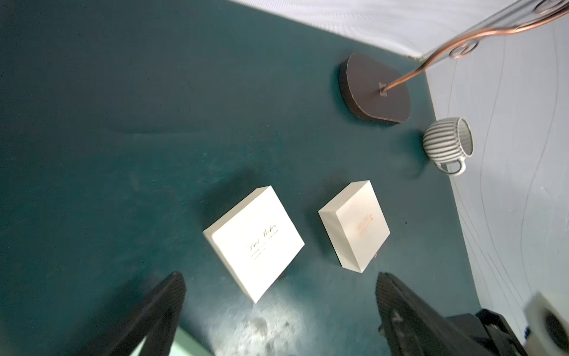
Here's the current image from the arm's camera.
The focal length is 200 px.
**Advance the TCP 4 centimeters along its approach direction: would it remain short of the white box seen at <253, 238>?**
Yes.

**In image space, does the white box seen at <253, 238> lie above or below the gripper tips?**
In the shot, the white box seen at <253, 238> is above the gripper tips.

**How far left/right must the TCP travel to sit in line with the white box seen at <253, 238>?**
Around 2.9 centimeters left.

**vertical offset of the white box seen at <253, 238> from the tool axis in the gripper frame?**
The gripper should go 5.7 centimeters down.

